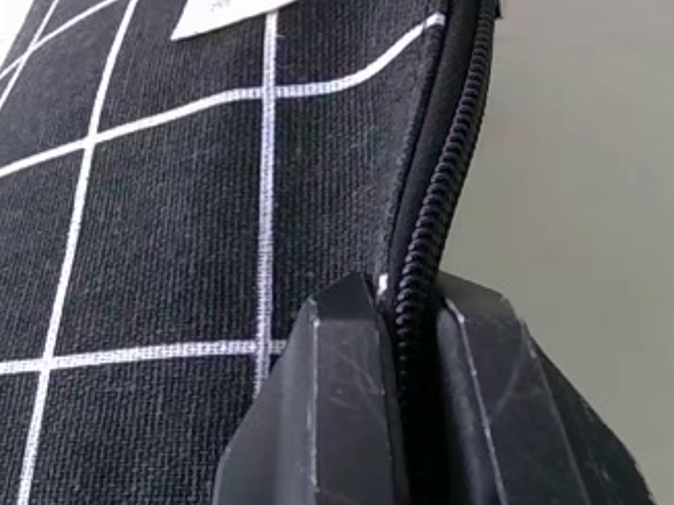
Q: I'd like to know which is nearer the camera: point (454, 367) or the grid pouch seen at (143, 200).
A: point (454, 367)
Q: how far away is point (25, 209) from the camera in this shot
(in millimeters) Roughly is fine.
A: 151 mm
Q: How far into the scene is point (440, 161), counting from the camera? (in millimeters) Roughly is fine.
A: 99 mm
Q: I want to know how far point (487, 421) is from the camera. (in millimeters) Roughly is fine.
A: 66 mm
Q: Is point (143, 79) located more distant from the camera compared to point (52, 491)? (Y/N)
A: Y
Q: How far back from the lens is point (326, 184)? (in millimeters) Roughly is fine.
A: 119 mm
